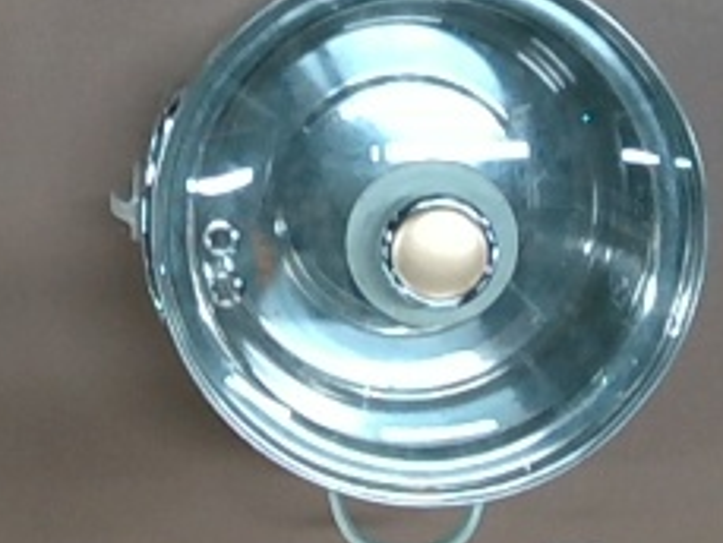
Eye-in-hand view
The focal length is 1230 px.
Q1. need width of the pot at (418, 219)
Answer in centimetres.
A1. 24.5 cm

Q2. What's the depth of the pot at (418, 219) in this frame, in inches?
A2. 19.0 in

